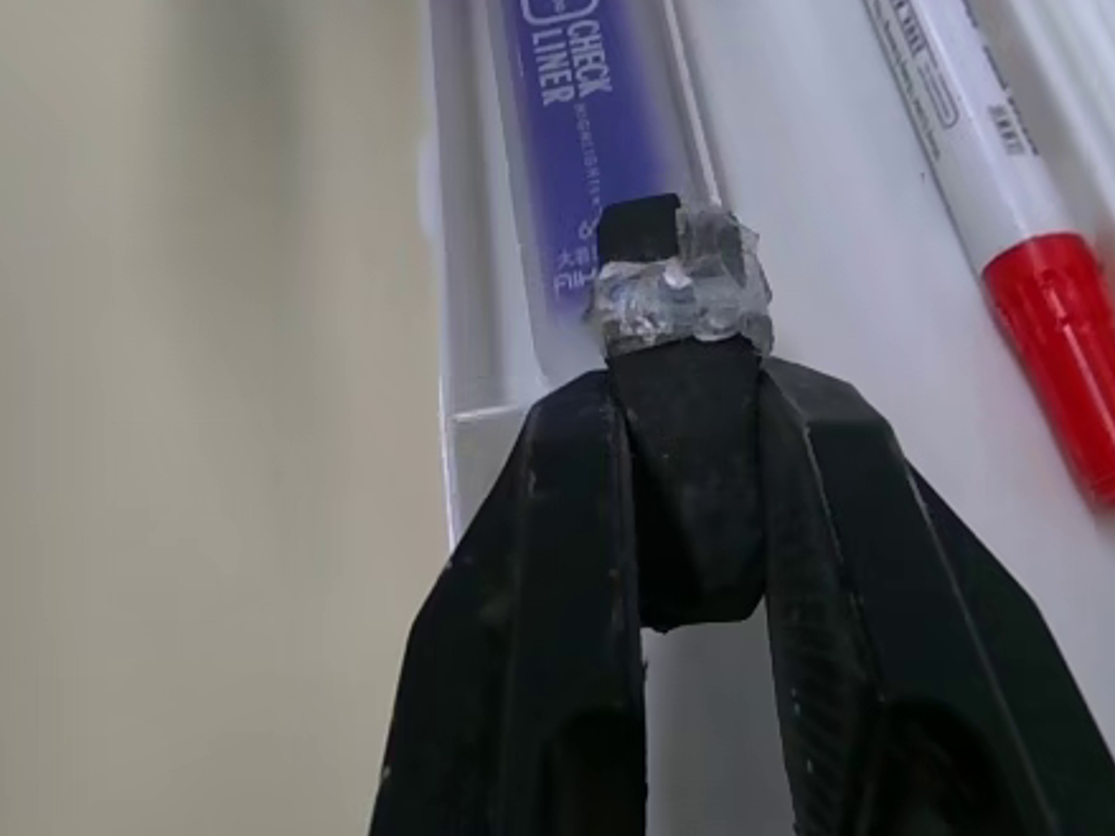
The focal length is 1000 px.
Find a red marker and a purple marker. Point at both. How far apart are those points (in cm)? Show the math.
Red marker: at (968, 118), depth: about 14.6 cm
Purple marker: at (577, 41), depth: about 14.7 cm
Difference across the image: about 5.8 cm
Depth difference = 14.7 - 14.6 = 0.1 cm
Distance = sqrt(difference across the image^2 + depth difference^2) = sqrt(5.8^2 + 0.1^2) = 5.8 cm
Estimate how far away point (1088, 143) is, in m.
0.146
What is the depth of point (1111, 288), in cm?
13.8
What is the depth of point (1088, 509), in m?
0.137
